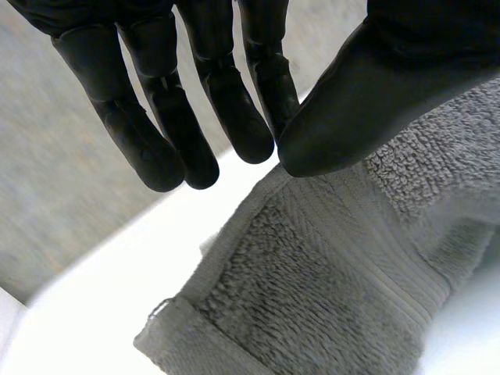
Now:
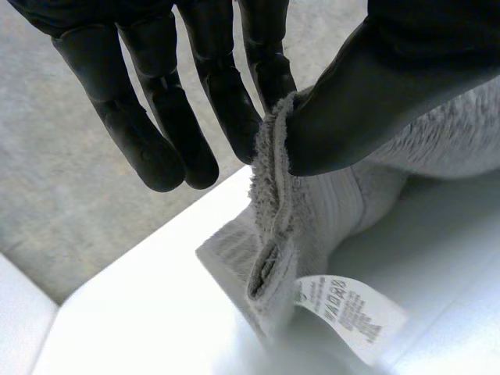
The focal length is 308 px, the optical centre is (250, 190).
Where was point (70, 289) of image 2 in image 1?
[37, 288]
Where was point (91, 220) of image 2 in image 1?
[56, 219]
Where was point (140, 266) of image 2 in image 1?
[107, 265]
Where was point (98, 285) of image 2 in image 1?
[65, 284]
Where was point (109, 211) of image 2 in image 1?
[75, 209]
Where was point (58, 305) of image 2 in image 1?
[22, 303]
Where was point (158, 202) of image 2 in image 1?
[126, 200]
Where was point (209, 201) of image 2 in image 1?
[177, 199]
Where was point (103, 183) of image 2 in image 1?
[68, 182]
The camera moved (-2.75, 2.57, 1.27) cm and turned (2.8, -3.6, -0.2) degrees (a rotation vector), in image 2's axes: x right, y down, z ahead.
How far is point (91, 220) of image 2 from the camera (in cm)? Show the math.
In image 1: (56, 219)
Lens distortion: small
With the camera's turn undone = (56, 219) rotated by (-2.8, 3.6, 0.2) degrees = (81, 232)
Disparity in y = 232 - 220 = 12 px
Pixels from centre = 232 - 190 = 42 px
Depth = (focal length · move down - pixels from centre · move ahead) / disparity = (308 · 2.57 - 42 · 1.27) / 12 = (791.56 - 53.34) / 12 = 738.22 / 12 = 61.5 cm
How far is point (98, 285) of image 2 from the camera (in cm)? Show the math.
In image 1: (65, 284)
Lens distortion: small
With the camera's turn undone = (65, 284) rotated by (-2.8, 3.6, 0.2) degrees = (87, 296)
Disparity in x = 87 - 98 = -11 px
Pixels from centre = 87 - 250 = -163 px
Depth = (focal length · move right - pixels from centre · move ahead) / disparity = (308 · (-2.75) - (-163) · 1.27) / (-11) = (-847 - (-207.01)) / (-11) = -639.99 / (-11) = 58.2 cm
